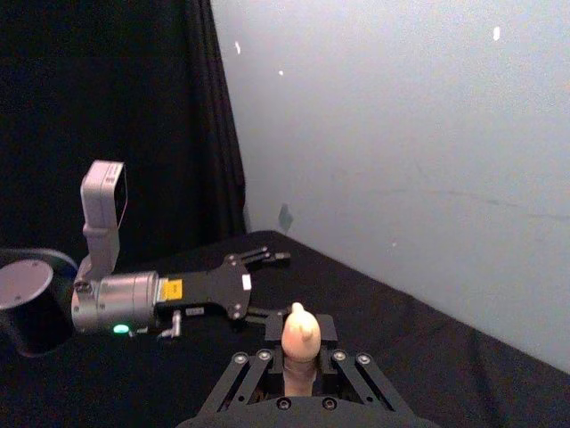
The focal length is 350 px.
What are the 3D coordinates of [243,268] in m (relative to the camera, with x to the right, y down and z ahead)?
(-0.043, 0.060, 0.384)

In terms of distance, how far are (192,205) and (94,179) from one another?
2.388ft

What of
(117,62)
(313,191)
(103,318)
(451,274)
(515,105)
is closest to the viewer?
(103,318)

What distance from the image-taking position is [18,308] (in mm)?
304

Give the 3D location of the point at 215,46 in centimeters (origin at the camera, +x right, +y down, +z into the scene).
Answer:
(-17.4, -43.5, 90.6)

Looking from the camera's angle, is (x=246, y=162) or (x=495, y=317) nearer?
(x=495, y=317)

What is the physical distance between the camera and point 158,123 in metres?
0.889

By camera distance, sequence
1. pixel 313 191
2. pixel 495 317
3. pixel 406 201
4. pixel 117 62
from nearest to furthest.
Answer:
pixel 495 317 → pixel 406 201 → pixel 313 191 → pixel 117 62

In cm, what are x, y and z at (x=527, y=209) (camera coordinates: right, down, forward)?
(26.8, -0.5, 38.0)

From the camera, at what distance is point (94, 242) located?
0.937 feet

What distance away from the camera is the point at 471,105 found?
0.403m

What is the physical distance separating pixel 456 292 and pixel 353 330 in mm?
152

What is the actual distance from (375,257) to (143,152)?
0.624 metres

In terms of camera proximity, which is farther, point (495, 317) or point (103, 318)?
point (495, 317)

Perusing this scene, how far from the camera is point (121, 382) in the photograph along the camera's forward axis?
1.400ft

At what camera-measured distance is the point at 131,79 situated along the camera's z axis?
0.840 meters

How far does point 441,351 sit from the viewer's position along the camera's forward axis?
1.393 feet

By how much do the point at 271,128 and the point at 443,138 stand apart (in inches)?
17.18

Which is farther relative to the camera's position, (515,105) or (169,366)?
(169,366)

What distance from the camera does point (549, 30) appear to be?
1.071ft

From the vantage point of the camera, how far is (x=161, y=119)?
2.928 feet

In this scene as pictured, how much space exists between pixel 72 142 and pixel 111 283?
23.64 inches

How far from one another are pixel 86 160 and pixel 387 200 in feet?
2.253
